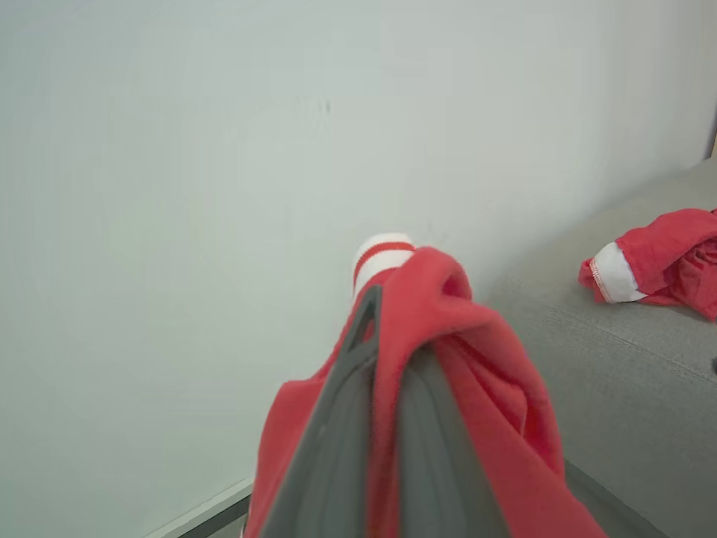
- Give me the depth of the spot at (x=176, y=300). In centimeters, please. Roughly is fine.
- approximately 44 centimeters
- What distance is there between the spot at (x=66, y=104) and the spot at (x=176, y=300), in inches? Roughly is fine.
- approximately 9 inches
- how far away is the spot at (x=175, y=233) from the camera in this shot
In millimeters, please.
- approximately 422 millimeters
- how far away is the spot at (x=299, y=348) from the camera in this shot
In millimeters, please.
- approximately 556 millimeters
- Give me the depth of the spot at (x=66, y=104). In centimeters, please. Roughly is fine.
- approximately 34 centimeters
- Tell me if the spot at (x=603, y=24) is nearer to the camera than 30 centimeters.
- no
